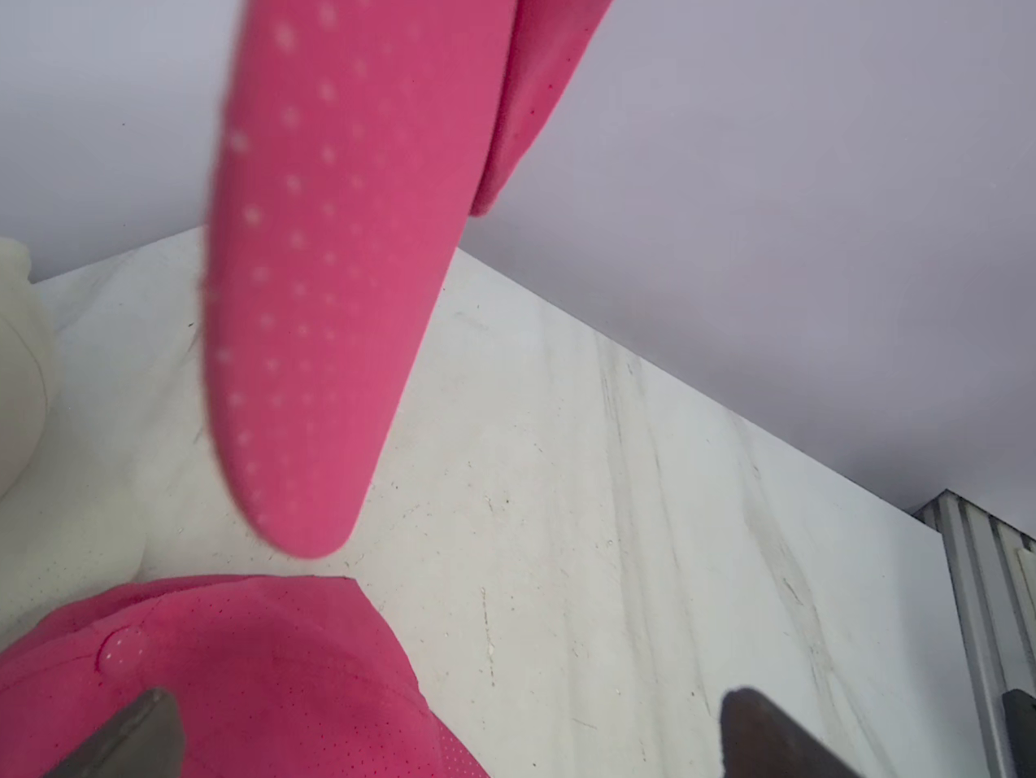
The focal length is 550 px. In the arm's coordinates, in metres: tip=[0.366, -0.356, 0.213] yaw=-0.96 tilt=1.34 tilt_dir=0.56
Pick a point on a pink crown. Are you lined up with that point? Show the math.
Pink crown: at (237, 731)
Going straight down, the gripper lands: below the image
Gap right in the image ≈ -0.052 m
Gap up in the image ≈ 0.040 m
Image right, in the arm's axes = (cos(yaw), sin(yaw)) = (cos(-0.96), sin(-0.96)) = (0.574, -0.819)
Image up, in the arm's axes = (-sin(yaw), cos(yaw)) = (0.819, 0.574)
Move = gap right × image right + gap up × image up = -0.052 × (0.574, -0.819) + 0.040 × (0.819, 0.574) = (0.003, 0.066) m
Goal = tip + move = (0.366, -0.356) + (0.003, 0.066) = (0.369, -0.290) m
Length of the move = √(0.003² + 0.066²) = 0.066 m
Lined up (within 0.02 m)? 0.066 ≥ 0.02, so no
